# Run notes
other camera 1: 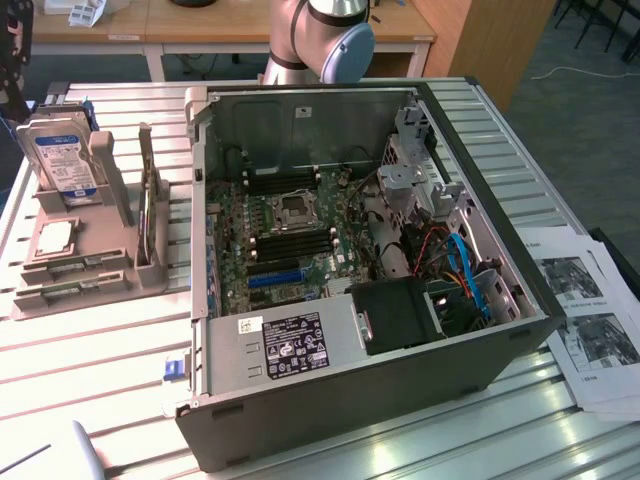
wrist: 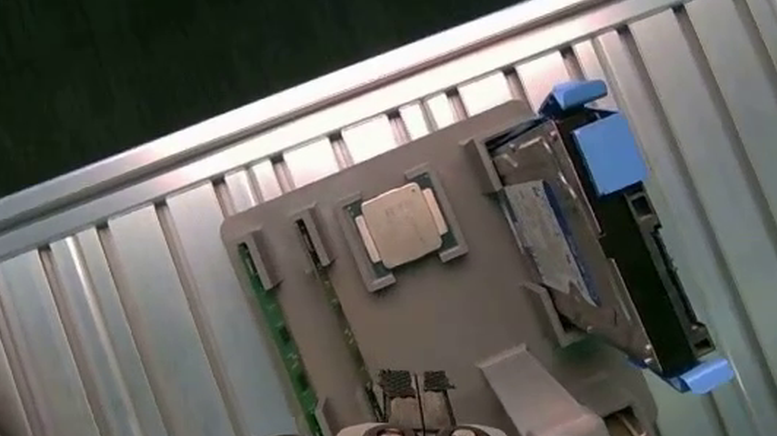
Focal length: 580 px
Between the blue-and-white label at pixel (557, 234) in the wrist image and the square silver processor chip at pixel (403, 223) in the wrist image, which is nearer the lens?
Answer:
The blue-and-white label
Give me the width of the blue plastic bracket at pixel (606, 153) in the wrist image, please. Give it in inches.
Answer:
0.8 inches
